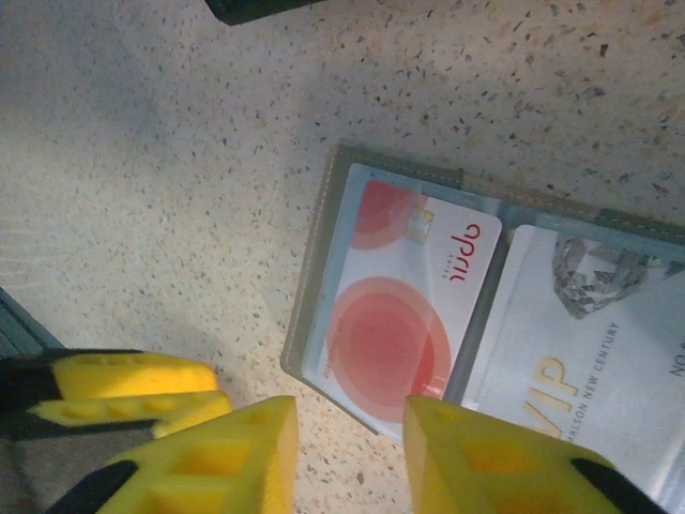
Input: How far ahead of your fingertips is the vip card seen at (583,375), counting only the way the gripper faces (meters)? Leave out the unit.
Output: 0.025
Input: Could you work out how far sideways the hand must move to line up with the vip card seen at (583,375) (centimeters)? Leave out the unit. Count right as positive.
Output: 6.7
